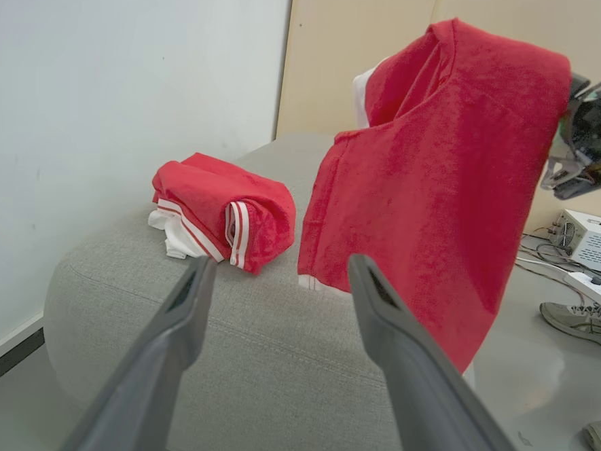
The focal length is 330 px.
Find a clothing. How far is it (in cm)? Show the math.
Position in the image: (434, 170)
Opposite edges: (329, 151), (526, 217)
Size in pixels = √((526 − 329)² + (217 − 151)²) = 208 px
True size ≈ 14.2 cm
Depth = focal length × true size ÷ size in pixels = 330 × 14.2 ÷ 208 = 22.5 cm
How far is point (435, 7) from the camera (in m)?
1.10
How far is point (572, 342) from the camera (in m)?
0.89
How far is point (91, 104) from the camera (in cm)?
64.2
